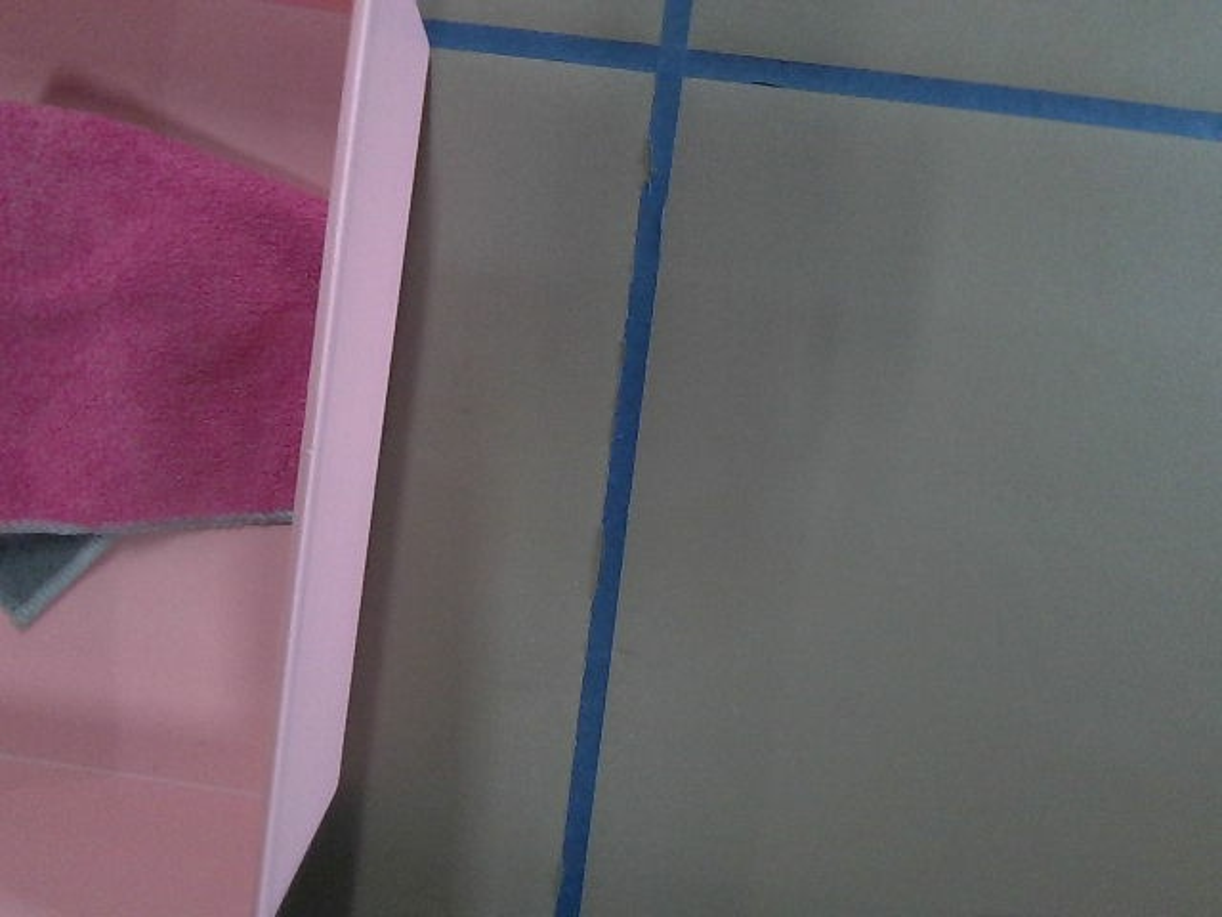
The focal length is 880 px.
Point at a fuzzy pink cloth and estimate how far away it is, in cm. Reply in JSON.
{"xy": [159, 266], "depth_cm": 33.3}
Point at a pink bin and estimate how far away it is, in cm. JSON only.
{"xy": [176, 696], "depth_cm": 34.8}
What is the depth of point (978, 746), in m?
0.35
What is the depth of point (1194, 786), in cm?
35.1
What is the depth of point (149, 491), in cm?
34.2
